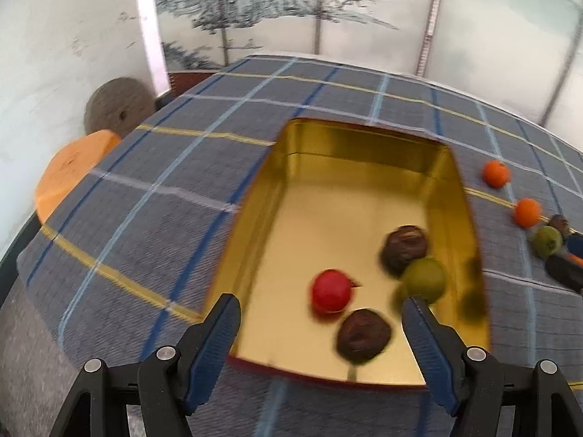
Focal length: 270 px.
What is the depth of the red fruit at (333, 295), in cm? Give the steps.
Actual size ≈ 2.9 cm
Opposite edges: (311, 285), (349, 302)
Size in pixels = √((349 - 311)² + (302 - 285)²) = 42 px
Depth = focal length · actual size / size in pixels = 270 · 2.9 / 42 = 18.6 cm
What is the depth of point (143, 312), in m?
0.18
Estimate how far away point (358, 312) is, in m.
0.18
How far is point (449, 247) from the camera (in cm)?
23.0
